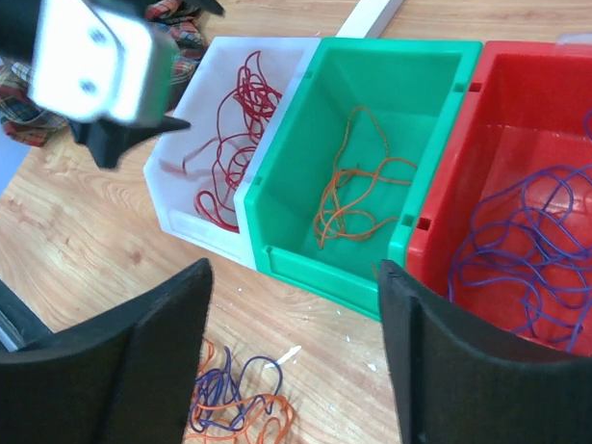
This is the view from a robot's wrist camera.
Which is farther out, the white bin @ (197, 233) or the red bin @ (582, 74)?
It would be the white bin.
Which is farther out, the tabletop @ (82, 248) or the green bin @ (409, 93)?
It would be the tabletop.
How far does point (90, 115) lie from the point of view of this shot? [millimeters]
Close to 178 millimeters.
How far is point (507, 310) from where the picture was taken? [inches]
Somewhere near 10.1 inches.
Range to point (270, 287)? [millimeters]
About 349 millimeters from the camera.
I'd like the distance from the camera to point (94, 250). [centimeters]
Point (94, 250) sits about 47.8 centimeters away.
